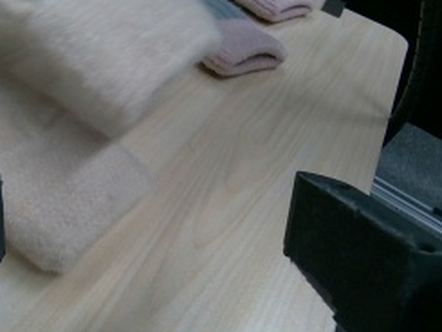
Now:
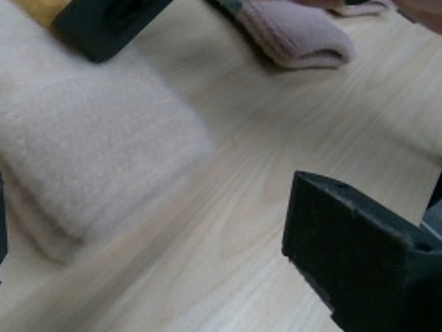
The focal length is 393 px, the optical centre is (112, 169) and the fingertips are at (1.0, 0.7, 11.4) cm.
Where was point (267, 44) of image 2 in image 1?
[207, 58]
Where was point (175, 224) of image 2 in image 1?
[150, 226]
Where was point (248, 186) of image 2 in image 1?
[210, 183]
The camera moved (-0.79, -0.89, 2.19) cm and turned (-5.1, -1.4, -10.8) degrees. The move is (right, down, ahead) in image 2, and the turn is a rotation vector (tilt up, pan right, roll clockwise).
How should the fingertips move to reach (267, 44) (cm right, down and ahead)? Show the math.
In image 1: (207, 58)
Lens distortion: small
Corrected for the turn = (207, 58) rotated by (5.1, 1.4, 10.8) degrees = (243, 40)
Disparity in x = 243 - 267 = -24 px
Pixels from centre = 243 - 112 = 131 px
Depth = (focal length * move right - pixels from centre * move ahead) / disparity = (393 * (-0.79) - 131 * 2.19) / (-24) = (-310.47 - 286.89) / (-24) = -597.36 / (-24) = 24.9 cm
Right of the camera = (x - centre x) * depth / focal length = (267 - 112) * 24.9 / 393 = 9.8 cm
Down from the camera = (y - centre y) * depth / focal length = (44 - 169) * 24.9 / 393 = -7.9 cm
From the fingertips = (right, down, depth) - fingertips = (9.8, -7.9, 24.9) - (1.0, 0.7, 11.4) = (8.8, -8.6, 13.5) cm
Between the fingers? no
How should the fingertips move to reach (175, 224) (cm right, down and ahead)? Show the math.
In image 1: (150, 226)
Lens distortion: small
Corrected for the turn = (150, 226) rotated by (5.1, 1.4, 10.8) degrees = (151, 198)
Disparity in y = 198 - 224 = -26 px
Pixels from centre = 198 - 169 = 29 px
Depth = (focal length * move down - pixels from centre * move ahead) / disparity = (393 * (-0.89) - 29 * 2.19) / (-26) = (-349.77 - 63.51) / (-26) = -413.28 / (-26) = 15.9 cm
Right of the camera = (x - centre x) * depth / focal length = (175 - 112) * 15.9 / 393 = 2.5 cm
Down from the camera = (y - centre y) * depth / focal length = (224 - 169) * 15.9 / 393 = 2.2 cm
From the fingertips = (right, down, depth) - fingertips = (2.5, 2.2, 15.9) - (1.0, 0.7, 11.4) = (1.5, 1.5, 4.5) cm
Between the fingers? no
